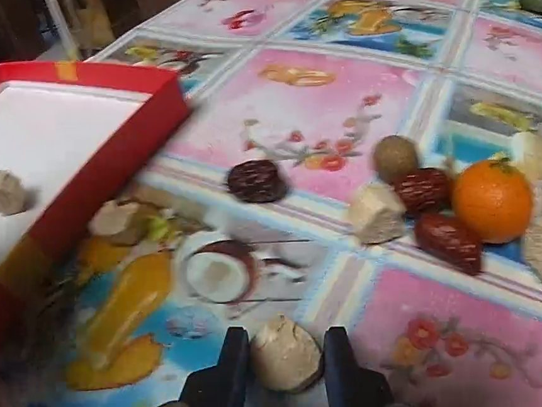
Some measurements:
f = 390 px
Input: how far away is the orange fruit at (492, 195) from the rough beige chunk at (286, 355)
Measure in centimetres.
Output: Around 9.4 cm, point to point.
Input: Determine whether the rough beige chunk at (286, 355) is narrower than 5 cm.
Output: yes
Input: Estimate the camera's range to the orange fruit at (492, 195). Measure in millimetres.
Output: Close to 129 mm.
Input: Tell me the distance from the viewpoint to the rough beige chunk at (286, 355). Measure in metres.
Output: Depth: 0.115 m.
